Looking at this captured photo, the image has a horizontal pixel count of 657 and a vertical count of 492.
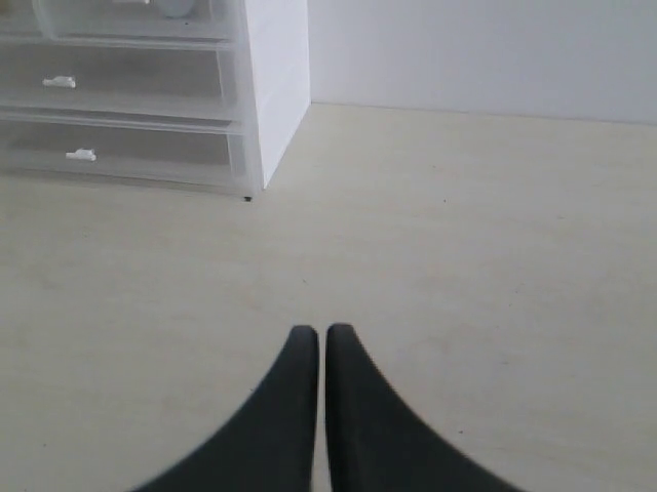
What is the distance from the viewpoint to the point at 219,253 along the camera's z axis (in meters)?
0.430

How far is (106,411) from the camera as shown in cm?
30.7

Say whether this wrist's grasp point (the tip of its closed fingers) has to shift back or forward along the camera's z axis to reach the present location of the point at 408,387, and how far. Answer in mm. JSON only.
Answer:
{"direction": "forward", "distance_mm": 194}

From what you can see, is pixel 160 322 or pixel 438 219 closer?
pixel 160 322

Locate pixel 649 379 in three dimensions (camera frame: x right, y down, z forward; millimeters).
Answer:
(197, 95, 313)

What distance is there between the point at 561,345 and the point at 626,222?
0.175 meters

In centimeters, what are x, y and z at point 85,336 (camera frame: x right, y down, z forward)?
(-16.8, 7.8, 35.7)

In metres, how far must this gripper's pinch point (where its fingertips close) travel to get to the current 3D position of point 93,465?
0.226

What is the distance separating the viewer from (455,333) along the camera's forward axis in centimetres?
34.8

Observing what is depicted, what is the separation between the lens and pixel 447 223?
1.491ft

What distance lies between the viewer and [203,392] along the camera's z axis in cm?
31.6

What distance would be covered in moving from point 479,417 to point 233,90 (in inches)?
12.76

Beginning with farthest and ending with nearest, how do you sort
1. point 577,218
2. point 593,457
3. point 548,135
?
point 548,135 > point 577,218 > point 593,457

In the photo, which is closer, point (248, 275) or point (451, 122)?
point (248, 275)

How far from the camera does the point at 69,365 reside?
337 millimetres

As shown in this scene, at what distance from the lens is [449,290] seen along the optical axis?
38.4cm

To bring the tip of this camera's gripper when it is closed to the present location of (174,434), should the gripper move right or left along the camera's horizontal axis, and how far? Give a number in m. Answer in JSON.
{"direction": "left", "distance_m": 0.087}

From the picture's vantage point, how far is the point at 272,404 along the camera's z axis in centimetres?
8.2

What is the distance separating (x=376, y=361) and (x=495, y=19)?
17.34 inches

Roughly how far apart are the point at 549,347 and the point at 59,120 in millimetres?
471

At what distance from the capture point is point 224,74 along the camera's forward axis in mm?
439

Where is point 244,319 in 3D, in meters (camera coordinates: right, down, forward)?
(-0.059, 0.068, 0.365)

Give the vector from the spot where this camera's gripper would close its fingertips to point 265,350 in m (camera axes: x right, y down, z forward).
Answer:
(-0.041, 0.053, 0.222)

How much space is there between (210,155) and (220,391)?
0.246 m

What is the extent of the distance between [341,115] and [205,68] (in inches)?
10.08

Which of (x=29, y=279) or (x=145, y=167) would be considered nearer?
(x=29, y=279)

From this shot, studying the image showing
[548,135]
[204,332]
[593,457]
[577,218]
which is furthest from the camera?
[548,135]
